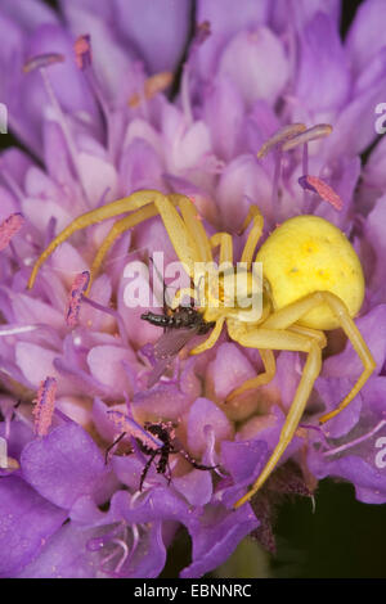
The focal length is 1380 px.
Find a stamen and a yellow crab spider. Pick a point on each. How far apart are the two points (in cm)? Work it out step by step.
Stamen: at (57, 107), depth: about 8.6 cm
Yellow crab spider: at (288, 291), depth: about 7.5 cm
Offset across the image: about 1.8 cm
Depth offset = 8.6 - 7.5 = 1.1 cm
Total distance = sqrt(offset across the image^2 + depth offset^2) = sqrt(1.8^2 + 1.1^2) = 2.1 cm
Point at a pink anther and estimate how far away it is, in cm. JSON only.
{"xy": [44, 406], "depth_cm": 7.1}
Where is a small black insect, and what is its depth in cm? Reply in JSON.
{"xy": [160, 449], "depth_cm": 7.1}
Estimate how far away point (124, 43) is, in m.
0.09
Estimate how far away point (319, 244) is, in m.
0.07
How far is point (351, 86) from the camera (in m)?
0.09
